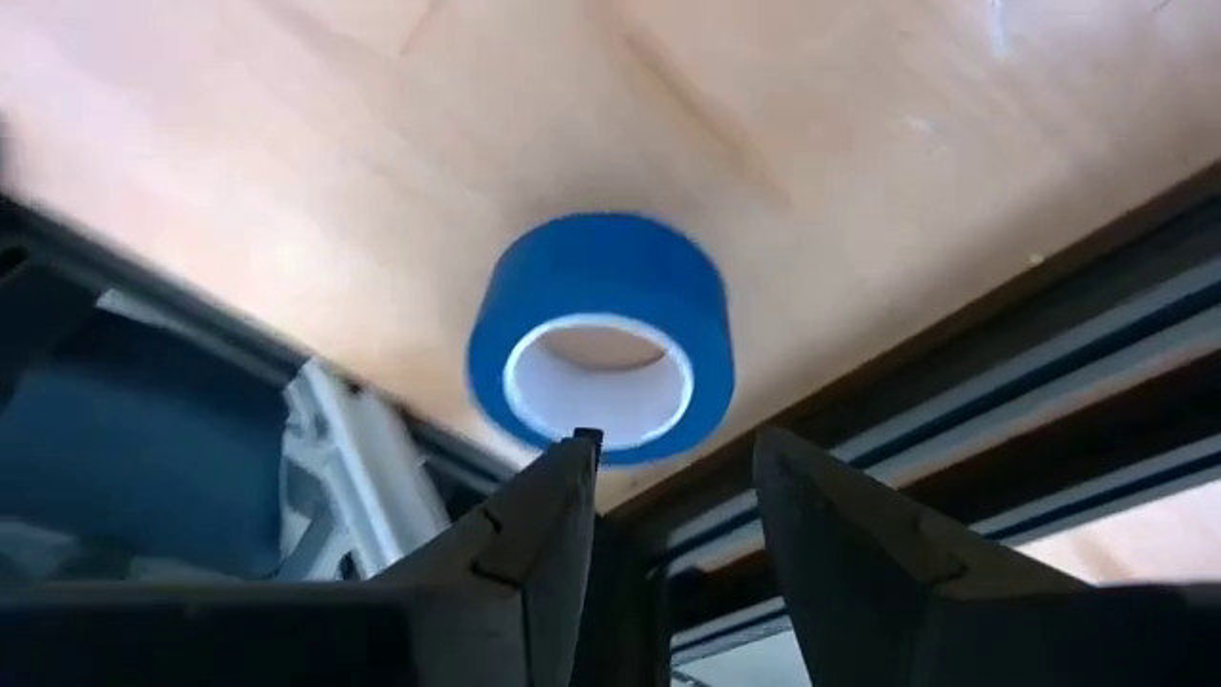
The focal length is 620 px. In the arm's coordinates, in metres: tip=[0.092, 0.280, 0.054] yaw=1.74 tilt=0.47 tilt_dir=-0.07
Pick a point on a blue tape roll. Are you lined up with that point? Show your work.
Blue tape roll: at (603, 270)
Going straight down, the gripper lands at: (682, 312)
Gap right in the image: about -0.017 m
Gap up in the image: about 0.006 m
Image right, in the arm's axes = (cos(yaw), sin(yaw)) = (cos(1.74), sin(1.74)) = (-0.168, 0.986)
Image up, in the arm's axes = (-sin(yaw), cos(yaw)) = (-0.986, -0.168)
Move = gap right * image right + gap up * image up = -0.017 * (-0.168, 0.986) + 0.006 * (-0.986, -0.168) = (-0.003, -0.018) m
Target = tip + move = (0.092, 0.280) + (-0.003, -0.018) = (0.089, 0.262) m
Length of the move = sqrt((-0.003)^2 + (-0.018)^2) = 0.018 m
Lined up (within 0.02 m)? 0.018 < 0.02, so yes
